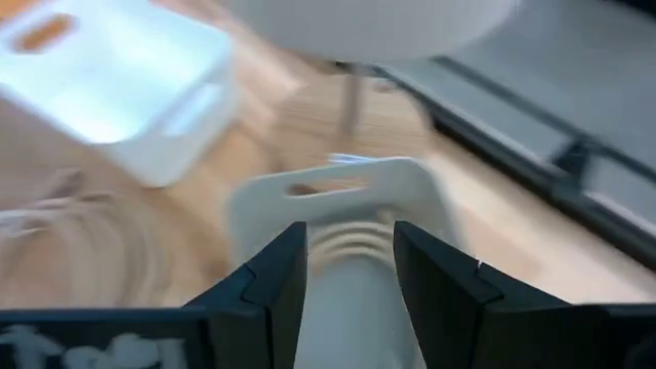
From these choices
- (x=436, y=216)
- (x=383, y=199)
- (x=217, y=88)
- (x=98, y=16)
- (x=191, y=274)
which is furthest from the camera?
(x=98, y=16)

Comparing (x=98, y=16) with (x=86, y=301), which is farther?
(x=98, y=16)

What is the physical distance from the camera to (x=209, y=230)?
0.928ft

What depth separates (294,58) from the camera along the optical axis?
0.39 metres

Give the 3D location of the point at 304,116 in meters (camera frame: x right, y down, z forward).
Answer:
(-0.020, -0.062, 0.305)

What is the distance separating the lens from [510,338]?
5.6 cm

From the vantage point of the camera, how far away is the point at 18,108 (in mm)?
349

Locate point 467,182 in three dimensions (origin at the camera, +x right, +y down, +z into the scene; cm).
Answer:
(13.0, -0.1, 30.7)

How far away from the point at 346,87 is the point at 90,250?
0.27 meters

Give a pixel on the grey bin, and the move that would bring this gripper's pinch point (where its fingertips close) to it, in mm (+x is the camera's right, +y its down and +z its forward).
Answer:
(410, 195), offset (45, -11, 115)

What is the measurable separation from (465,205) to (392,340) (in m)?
0.14

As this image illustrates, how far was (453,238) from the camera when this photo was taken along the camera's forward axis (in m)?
0.19

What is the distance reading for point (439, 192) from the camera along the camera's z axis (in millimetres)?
209

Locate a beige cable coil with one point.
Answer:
(354,246)

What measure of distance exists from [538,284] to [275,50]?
1.179ft

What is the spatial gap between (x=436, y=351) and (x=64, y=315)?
0.08m

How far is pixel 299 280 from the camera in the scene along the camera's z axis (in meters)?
0.08

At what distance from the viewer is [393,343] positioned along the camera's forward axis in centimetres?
23.3

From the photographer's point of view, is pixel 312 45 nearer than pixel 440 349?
No
